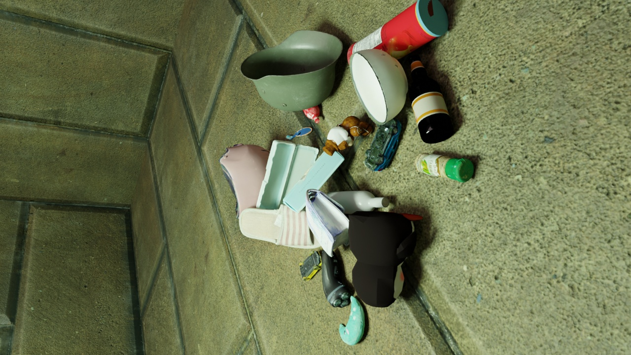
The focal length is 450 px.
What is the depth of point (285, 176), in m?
1.197
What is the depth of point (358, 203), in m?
0.986
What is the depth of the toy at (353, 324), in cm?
100.5
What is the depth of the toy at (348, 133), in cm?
103.0
